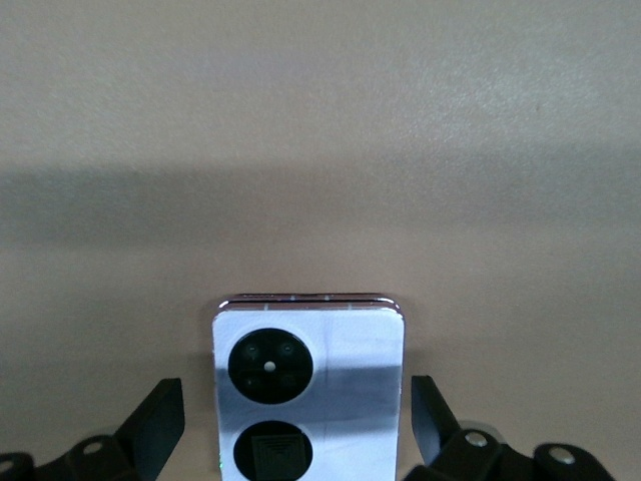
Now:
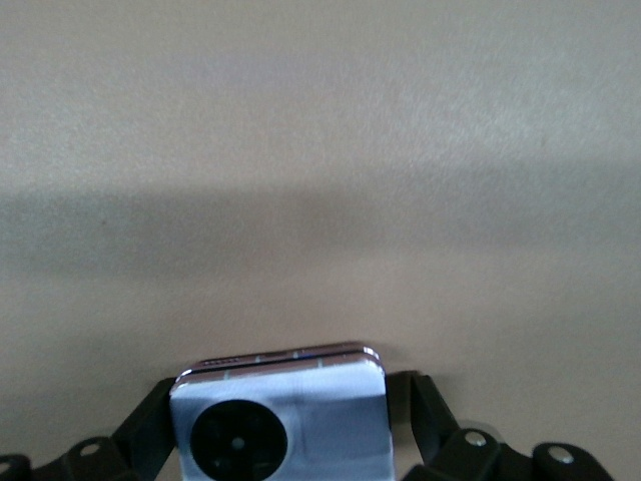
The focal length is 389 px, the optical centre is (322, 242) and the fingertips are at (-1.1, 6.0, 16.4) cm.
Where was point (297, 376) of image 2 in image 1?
[329, 314]
